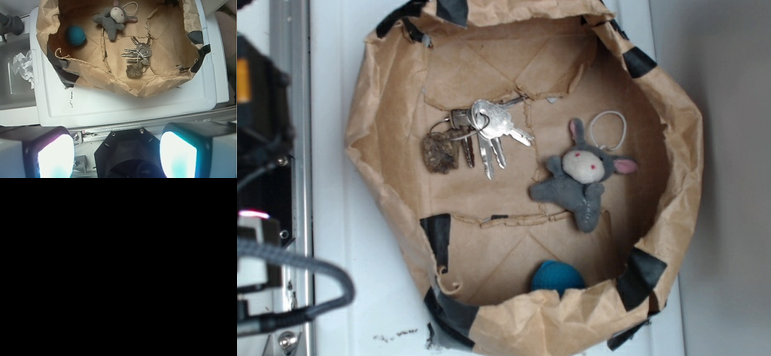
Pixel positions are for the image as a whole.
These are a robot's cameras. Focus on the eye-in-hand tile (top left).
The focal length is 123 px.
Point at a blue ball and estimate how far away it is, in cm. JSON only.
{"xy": [75, 35], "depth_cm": 23.8}
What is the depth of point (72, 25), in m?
0.25
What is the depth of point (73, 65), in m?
0.15
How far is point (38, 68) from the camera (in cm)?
27.4
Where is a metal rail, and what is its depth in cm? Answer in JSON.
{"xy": [148, 128], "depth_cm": 26.7}
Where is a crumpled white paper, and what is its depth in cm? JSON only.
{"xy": [23, 65], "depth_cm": 30.4}
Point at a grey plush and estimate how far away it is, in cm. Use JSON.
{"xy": [112, 19], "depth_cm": 24.0}
